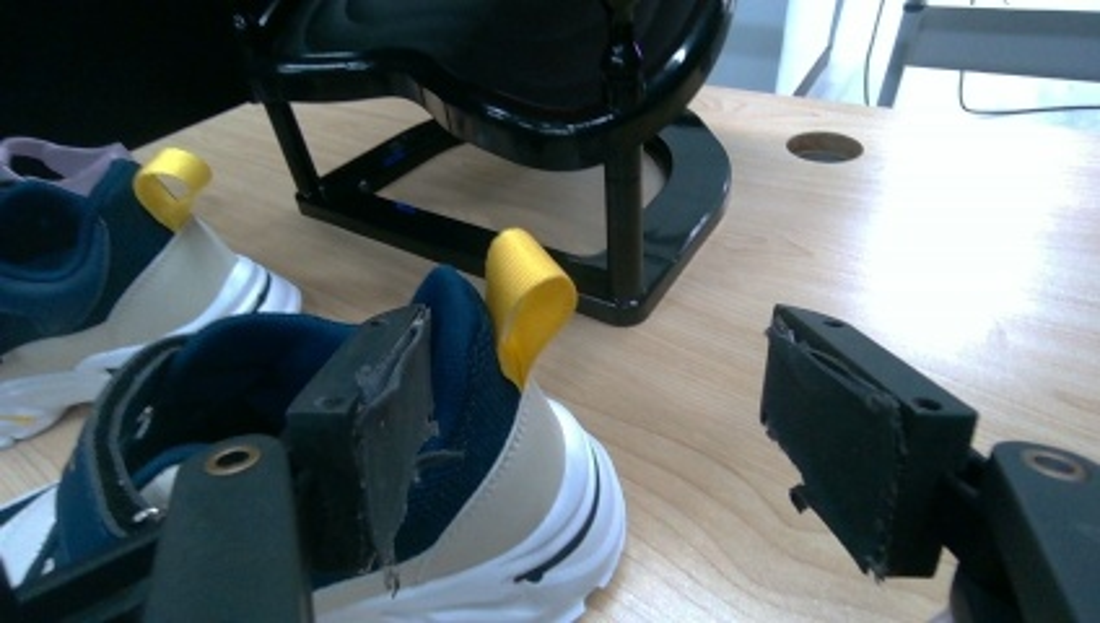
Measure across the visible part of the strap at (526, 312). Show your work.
Physical span ≈ 2.1 cm
Opposite edges: (487, 285), (555, 333)
Span in pixels = √((555 − 487)² + (333 − 285)²) = 83 px
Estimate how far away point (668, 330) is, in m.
0.272
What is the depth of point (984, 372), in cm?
23.5
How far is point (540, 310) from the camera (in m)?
0.135
